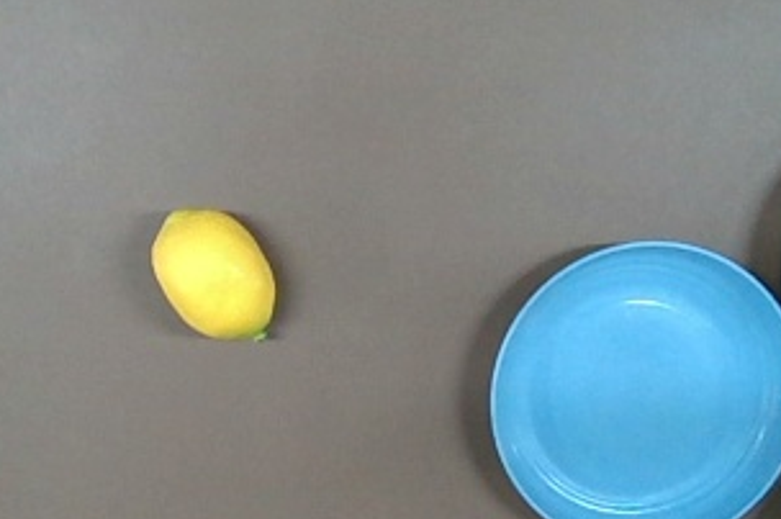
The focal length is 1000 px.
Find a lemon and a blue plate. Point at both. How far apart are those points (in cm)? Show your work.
Lemon: at (214, 278), depth: about 57.9 cm
Blue plate: at (648, 381), depth: about 63.3 cm
Difference in the image plane: about 28.1 cm
Depth difference = 63.3 - 57.9 = 5.4 cm
Distance = sqrt(difference in the image plane^2 + depth difference^2) = sqrt(28.1^2 + 5.4^2) = 28.6 cm
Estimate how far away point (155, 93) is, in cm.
62.3
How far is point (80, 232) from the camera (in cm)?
63.2
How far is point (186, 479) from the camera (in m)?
0.65
